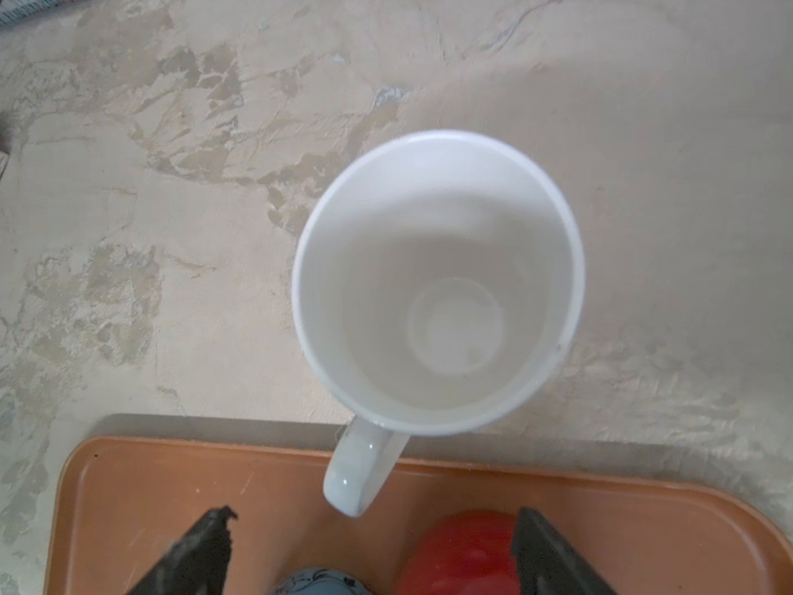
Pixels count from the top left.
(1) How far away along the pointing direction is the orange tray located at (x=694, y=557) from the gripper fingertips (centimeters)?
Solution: 3.7 cm.
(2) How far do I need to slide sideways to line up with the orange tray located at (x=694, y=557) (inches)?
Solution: Right 5.3 in.
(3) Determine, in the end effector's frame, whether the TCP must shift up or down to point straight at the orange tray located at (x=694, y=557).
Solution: Down.
